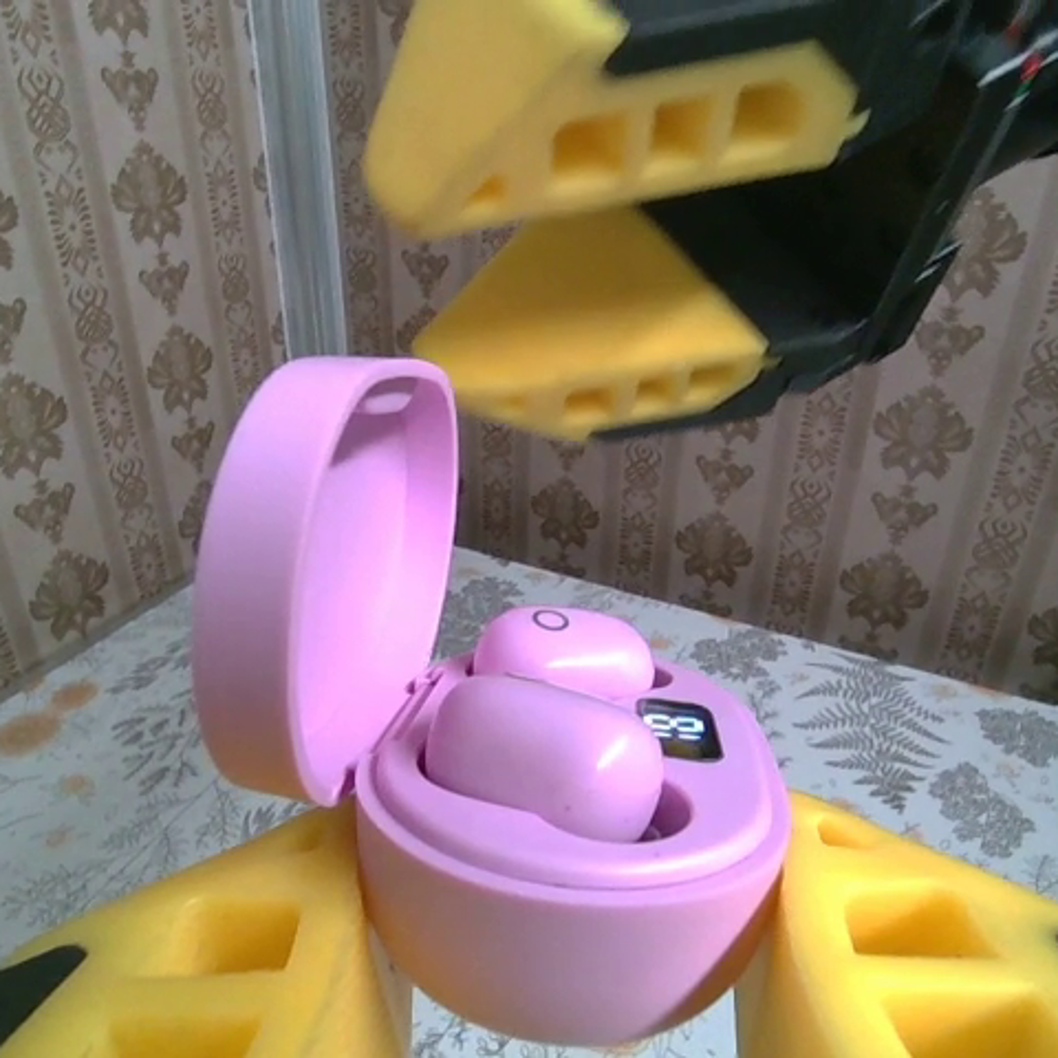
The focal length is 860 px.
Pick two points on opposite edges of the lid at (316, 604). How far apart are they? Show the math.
True size ~ 3.6 cm
Edge pixels: (287, 795), (355, 357)
Size in the image = sqrt((355 - 287)**2 + (795 - 357)**2) = 443 px
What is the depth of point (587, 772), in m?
0.066
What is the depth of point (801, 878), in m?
0.073
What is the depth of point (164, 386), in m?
0.689
